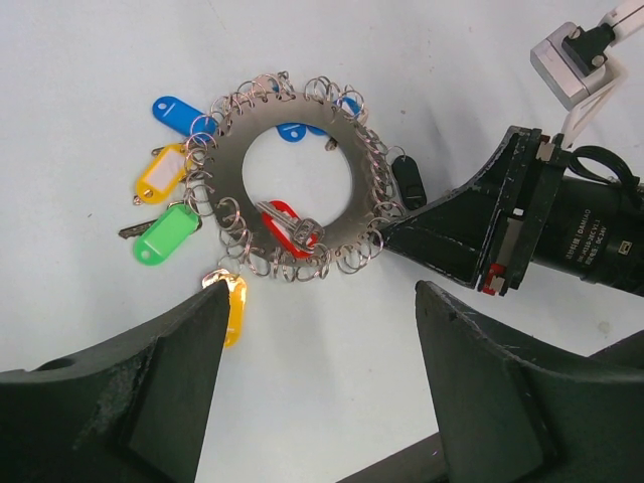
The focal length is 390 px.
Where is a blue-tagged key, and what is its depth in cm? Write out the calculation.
Pixel: (171, 111)
Edges: (155, 102), (211, 134)
Apparent size = √((211 − 155)² + (134 − 102)²) = 64 px
Physical size ≈ 4.6 cm
Depth = focal length × physical size ÷ apparent size = 390 × 4.6 ÷ 64 = 28.0 cm
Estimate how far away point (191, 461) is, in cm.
10.7
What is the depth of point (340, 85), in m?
0.34
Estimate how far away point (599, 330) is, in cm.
34.3
